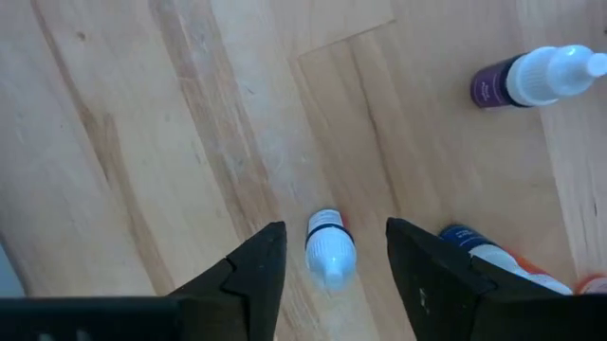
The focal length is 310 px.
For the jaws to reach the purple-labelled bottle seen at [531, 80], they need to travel 58 millimetres to the right, 51 millimetres up and 0 millimetres forward.
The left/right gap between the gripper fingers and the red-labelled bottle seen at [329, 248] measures 3 millimetres to the left.
